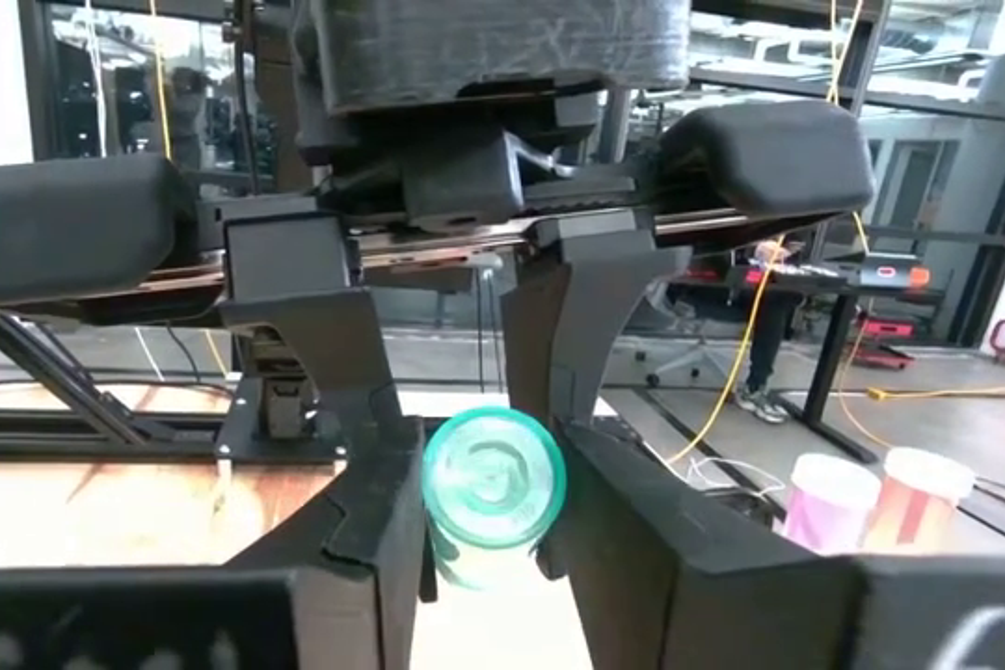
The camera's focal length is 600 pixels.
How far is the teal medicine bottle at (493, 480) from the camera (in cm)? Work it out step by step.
Physical span ≈ 2.9 cm
Opposite edges: (479, 408), (513, 578)
Apparent span = sqrt((513 - 479)^2 + (578 - 408)^2) = 173 px
Distance = focal length * physical span / apparent span = 600 * 2.9 / 173 = 10.1 cm
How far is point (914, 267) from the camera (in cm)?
235.0
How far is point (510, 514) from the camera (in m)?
0.091
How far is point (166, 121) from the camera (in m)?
3.164
